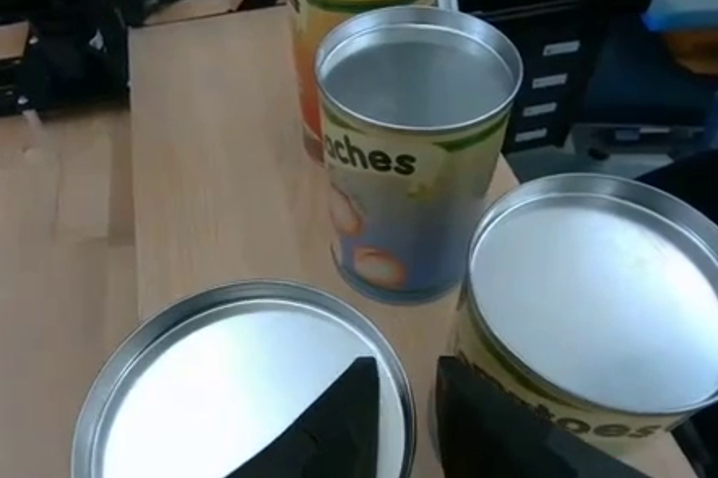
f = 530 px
To point straight at the blue-labelled can at <418, 67>, the robot's hand shifts in its camera picture up.
The left-right offset of the tomato can at <613, 319> with respect to the end effector is 5.2 cm to the right.
In the gripper's forward direction, the gap from the tips to the blue-labelled can at <418, 67> measures 10.3 cm.
To be level with the tomato can at <613, 319>, the gripper must still advance 1.9 cm.
In the wrist view, the vertical jog that puts the tool tip in line with the tomato can at <613, 319> is 0.4 cm up.
Compared with the jaws, the blue-labelled can at <418, 67> is off to the right.
